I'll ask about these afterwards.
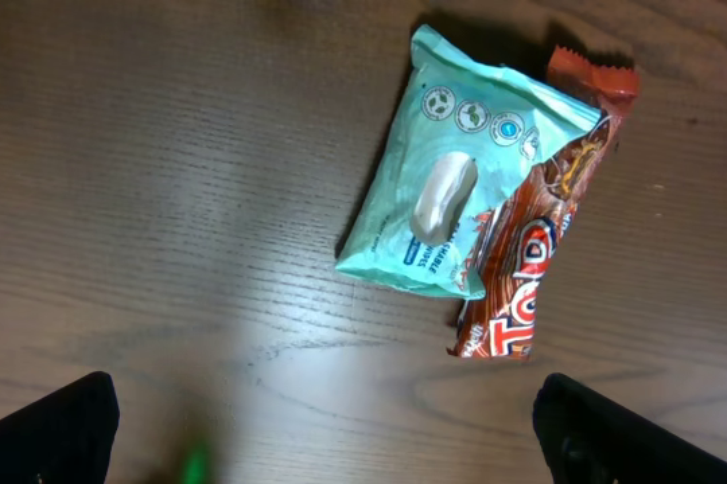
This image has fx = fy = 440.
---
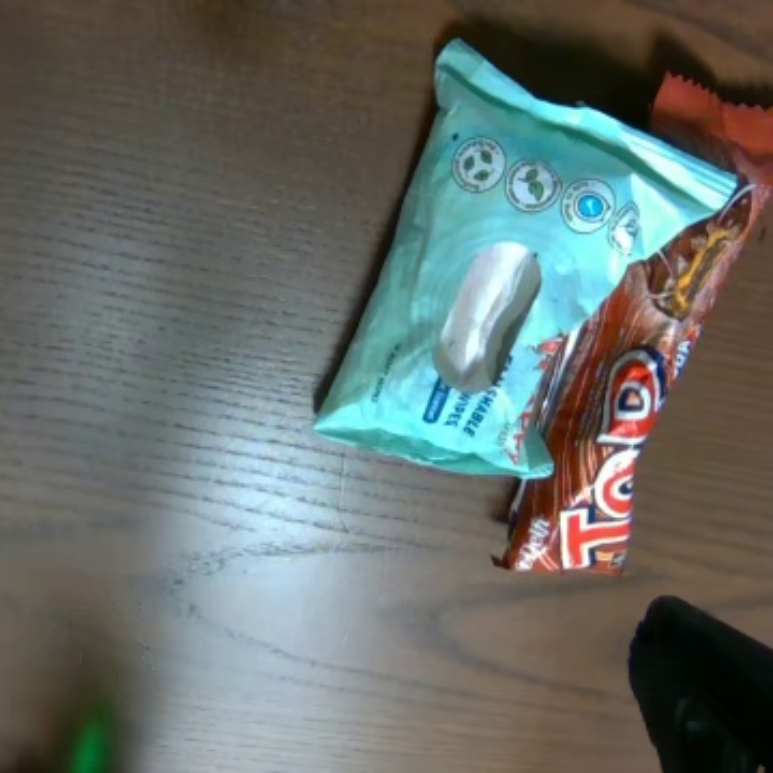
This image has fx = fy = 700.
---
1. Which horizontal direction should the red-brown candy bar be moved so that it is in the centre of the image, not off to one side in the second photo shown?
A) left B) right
A
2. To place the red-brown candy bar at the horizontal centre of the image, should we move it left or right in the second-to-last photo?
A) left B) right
A
